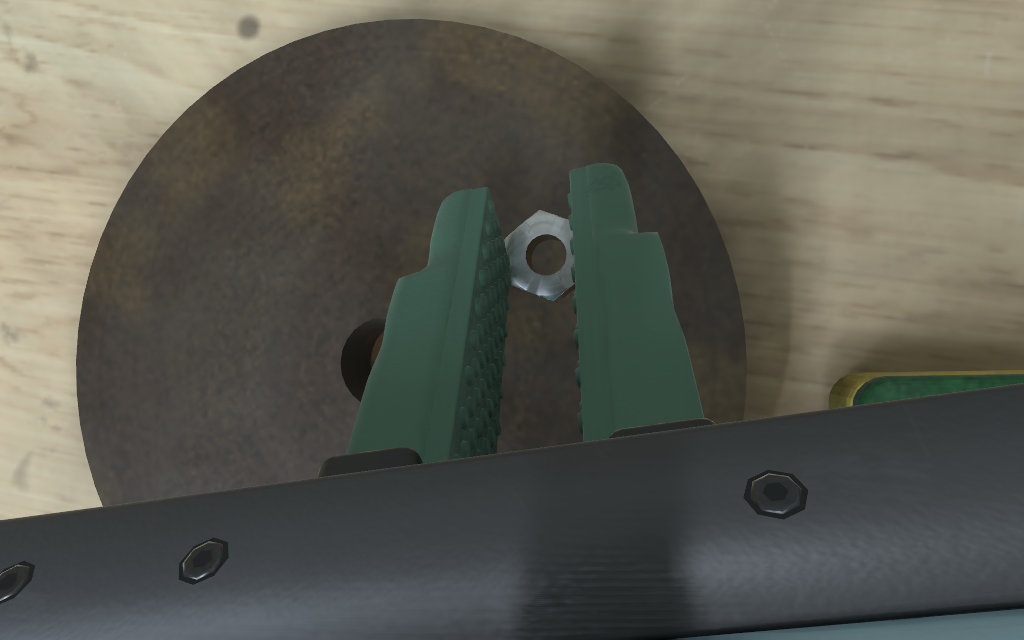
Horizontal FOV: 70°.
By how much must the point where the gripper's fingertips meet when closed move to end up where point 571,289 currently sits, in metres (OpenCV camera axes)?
(0.007, 0.014, 0.006)

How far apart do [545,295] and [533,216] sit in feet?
0.06

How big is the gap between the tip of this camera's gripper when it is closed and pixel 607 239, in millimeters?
36

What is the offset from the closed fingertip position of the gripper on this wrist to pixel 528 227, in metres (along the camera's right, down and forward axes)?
(-0.002, 0.001, 0.003)

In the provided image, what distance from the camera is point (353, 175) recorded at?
20.9 cm

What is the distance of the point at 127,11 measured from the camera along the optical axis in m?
0.25

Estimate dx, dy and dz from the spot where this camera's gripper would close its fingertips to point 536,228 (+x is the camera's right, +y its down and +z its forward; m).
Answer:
(0.000, 0.001, 0.003)

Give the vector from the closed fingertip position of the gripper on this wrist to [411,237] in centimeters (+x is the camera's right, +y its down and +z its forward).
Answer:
(-3.4, -0.2, 5.4)

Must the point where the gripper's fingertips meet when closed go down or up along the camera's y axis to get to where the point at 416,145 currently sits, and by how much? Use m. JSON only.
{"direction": "up", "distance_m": 0.028}

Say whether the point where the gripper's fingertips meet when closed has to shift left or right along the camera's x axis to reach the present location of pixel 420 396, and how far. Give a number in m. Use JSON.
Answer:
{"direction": "left", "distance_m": 0.018}

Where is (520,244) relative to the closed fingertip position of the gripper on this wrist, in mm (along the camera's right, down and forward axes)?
(-4, 5, 4)

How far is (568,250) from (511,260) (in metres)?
0.01

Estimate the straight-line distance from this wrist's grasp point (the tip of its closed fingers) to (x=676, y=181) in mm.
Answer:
59

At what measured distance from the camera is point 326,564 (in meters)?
0.06

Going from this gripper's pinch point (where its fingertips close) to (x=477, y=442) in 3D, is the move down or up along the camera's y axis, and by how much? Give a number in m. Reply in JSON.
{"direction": "down", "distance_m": 0.038}

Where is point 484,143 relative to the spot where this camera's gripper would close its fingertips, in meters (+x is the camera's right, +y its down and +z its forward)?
(-0.013, -0.028, 0.051)

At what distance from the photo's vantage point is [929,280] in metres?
0.20

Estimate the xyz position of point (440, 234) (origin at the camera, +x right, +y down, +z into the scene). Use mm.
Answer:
(-13, -16, 134)

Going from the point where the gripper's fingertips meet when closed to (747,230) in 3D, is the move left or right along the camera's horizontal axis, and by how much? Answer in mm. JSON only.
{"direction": "right", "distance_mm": 63}

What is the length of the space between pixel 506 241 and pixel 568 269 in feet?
0.05
